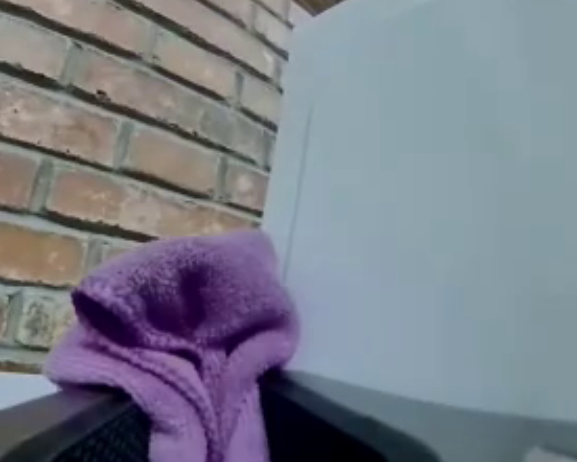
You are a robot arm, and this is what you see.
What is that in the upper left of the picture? A brick wall
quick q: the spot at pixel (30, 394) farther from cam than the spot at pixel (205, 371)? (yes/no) Yes
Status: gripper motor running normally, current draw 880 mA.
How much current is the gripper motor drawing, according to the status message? 880 mA
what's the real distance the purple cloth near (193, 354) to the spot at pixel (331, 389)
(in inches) 1.6
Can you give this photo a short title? Purple Cloth in a Robot's Grip
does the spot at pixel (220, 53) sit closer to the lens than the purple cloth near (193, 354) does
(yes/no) No
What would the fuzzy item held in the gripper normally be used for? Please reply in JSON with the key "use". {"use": "wiping and drying surfaces"}
